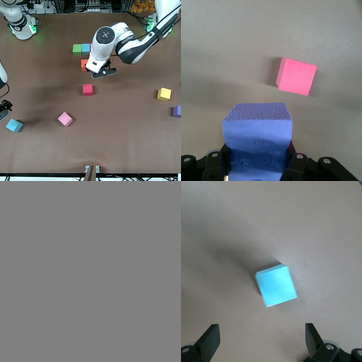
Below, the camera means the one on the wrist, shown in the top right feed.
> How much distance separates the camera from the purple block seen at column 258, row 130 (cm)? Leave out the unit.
12.0
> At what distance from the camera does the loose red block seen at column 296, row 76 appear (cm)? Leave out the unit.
27.3
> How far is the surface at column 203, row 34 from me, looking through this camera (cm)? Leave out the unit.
29.9
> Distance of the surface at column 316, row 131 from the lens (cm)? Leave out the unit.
37.2
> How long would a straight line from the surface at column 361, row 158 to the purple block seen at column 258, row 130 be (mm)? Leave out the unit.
413
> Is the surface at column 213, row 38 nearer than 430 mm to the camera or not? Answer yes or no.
Yes.
